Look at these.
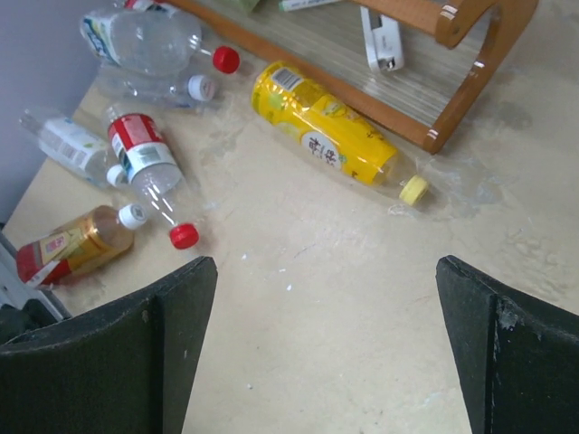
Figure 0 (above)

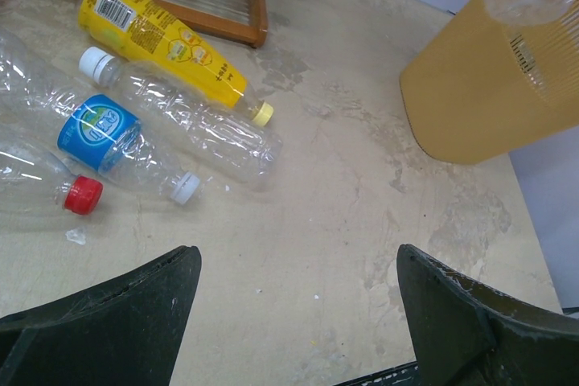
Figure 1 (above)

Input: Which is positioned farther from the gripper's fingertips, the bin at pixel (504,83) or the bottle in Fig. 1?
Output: the bin
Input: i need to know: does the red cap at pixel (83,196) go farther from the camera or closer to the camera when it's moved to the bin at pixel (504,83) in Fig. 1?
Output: farther
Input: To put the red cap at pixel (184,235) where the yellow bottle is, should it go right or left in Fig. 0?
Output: right
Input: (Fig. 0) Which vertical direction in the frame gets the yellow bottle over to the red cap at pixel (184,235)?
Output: down
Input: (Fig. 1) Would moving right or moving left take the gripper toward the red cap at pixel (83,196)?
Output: left
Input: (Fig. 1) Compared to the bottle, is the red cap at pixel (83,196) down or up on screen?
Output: down
